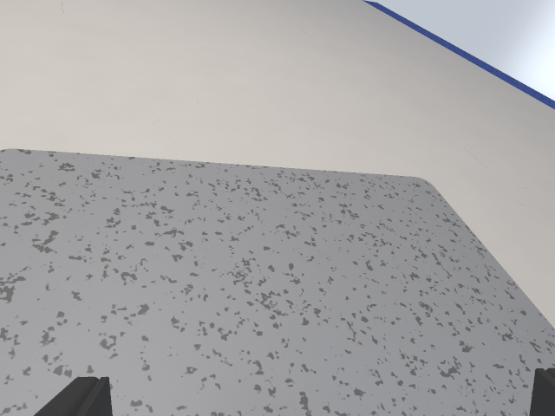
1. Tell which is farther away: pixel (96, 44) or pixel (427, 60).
pixel (427, 60)
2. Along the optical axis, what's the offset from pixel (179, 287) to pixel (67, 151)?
about 2.7 in
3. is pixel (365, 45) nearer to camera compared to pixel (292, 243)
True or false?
false
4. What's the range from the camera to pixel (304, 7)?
about 33.7 in
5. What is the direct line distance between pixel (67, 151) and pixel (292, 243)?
about 6.9 in
